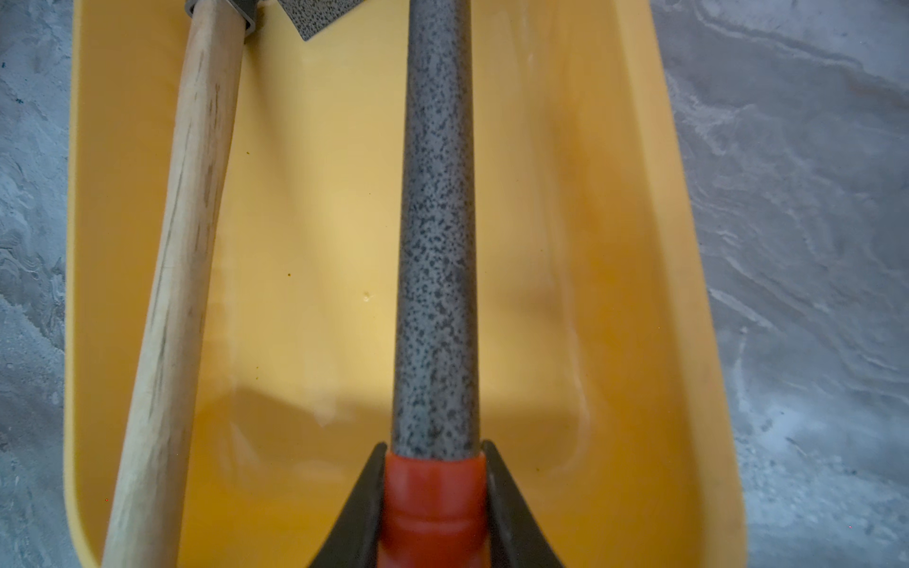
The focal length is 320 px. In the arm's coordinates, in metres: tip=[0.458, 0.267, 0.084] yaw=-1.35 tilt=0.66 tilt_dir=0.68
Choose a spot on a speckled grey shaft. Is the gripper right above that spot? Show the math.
Speckled grey shaft: pixel (437, 389)
Where the gripper would land: (480, 409)
Offset right in the picture ≈ 0.009 m, after correcting for the viewing angle (in raw pixels, the point is left of the landing spot)
Offset up in the picture ≈ 0.025 m
Picture right, in the arm's axes = (cos(yaw), sin(yaw)) = (cos(-1.35), sin(-1.35)) = (0.219, -0.976)
Picture up, in the arm's axes = (-sin(yaw), cos(yaw)) = (0.976, 0.219)
Move = offset right × picture right + offset up × picture up = 0.009 × (0.219, -0.976) + 0.025 × (0.976, 0.219) = (0.026, -0.003) m
Goal = tip + move = (0.458, 0.267) + (0.026, -0.003) = (0.484, 0.264) m
Length of the move = √(0.026² + (-0.003)²) = 0.026 m
Lined up (within 0.02 m)? 0.026 ≥ 0.02, so no
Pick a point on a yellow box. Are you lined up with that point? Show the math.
Yellow box: pixel (285, 440)
Where the gripper would land: (480, 409)
Offset right in the picture ≈ -0.109 m
Offset up in the picture ≈ -0.024 m
Picture right, in the arm's axes = (cos(yaw), sin(yaw)) = (cos(-1.35), sin(-1.35)) = (0.219, -0.976)
Picture up, in the arm's axes = (-sin(yaw), cos(yaw)) = (0.976, 0.219)
Move = offset right × picture right + offset up × picture up = -0.109 × (0.219, -0.976) + (-0.024) × (0.976, 0.219) = (-0.047, 0.101) m
Goal = tip + move = (0.458, 0.267) + (-0.047, 0.101) = (0.411, 0.368) m
Length of the move = √((-0.047)² + 0.101²) = 0.111 m
Lined up (within 0.02 m)? 0.111 ≥ 0.02, so no
